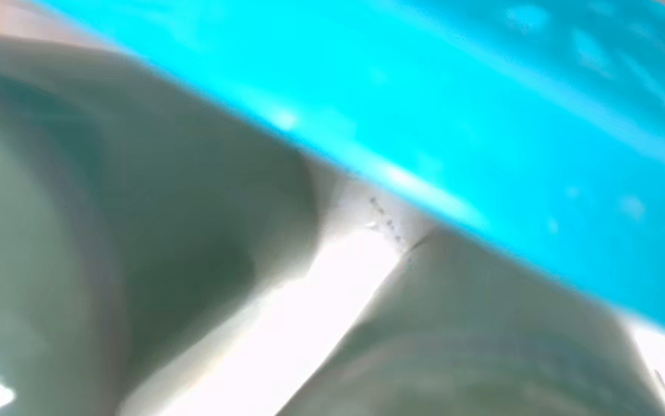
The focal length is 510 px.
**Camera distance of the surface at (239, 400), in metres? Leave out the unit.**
0.180

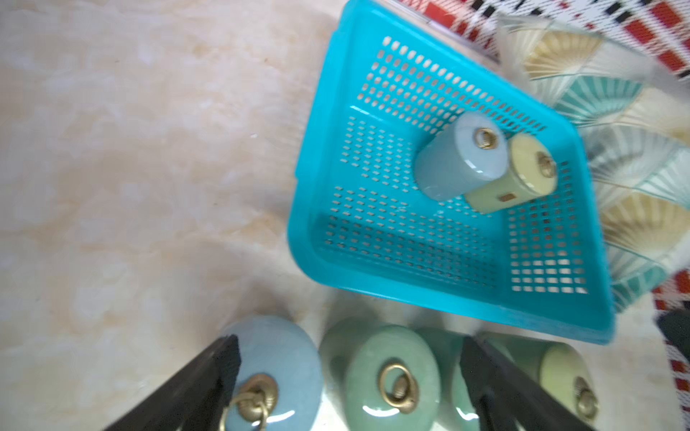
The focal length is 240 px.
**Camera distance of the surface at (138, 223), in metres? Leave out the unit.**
0.212

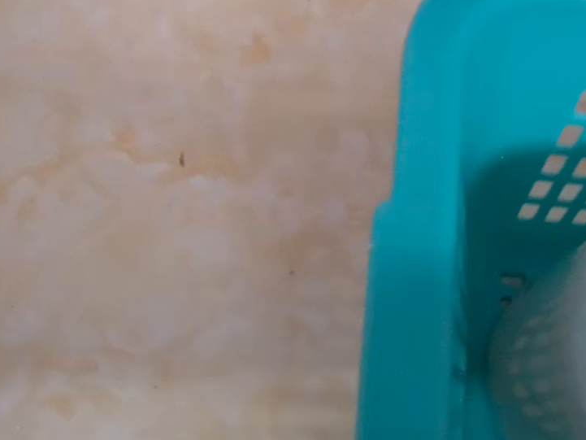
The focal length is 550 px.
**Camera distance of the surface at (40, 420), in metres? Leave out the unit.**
0.202

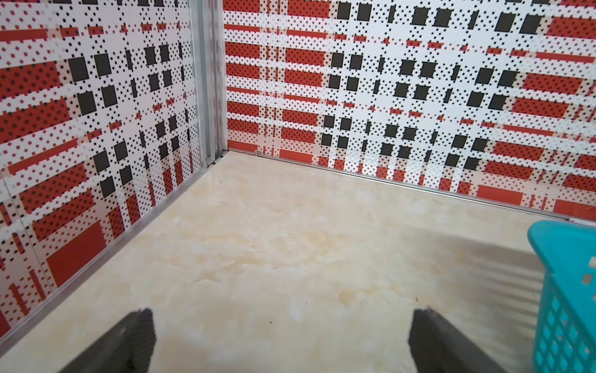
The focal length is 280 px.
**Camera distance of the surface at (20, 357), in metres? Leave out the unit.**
0.209

